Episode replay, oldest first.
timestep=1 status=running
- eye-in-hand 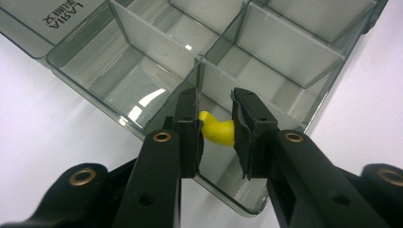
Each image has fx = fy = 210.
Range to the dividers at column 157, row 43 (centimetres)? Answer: 12.3 centimetres
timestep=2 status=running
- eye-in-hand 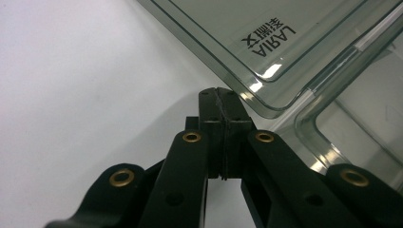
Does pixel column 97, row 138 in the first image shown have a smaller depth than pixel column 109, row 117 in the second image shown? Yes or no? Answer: no
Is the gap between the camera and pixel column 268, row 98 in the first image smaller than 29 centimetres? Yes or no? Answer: yes
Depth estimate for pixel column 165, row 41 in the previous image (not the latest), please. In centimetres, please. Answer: 11.5 centimetres
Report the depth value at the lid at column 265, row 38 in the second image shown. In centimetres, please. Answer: 10.5 centimetres
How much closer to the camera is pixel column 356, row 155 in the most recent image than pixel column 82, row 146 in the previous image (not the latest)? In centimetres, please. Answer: 2.1 centimetres
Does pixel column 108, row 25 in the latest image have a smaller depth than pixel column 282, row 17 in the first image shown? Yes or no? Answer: yes
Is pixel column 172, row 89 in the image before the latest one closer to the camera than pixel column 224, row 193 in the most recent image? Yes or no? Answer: no
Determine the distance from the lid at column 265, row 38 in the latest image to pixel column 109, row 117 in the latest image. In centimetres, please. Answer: 9.0 centimetres
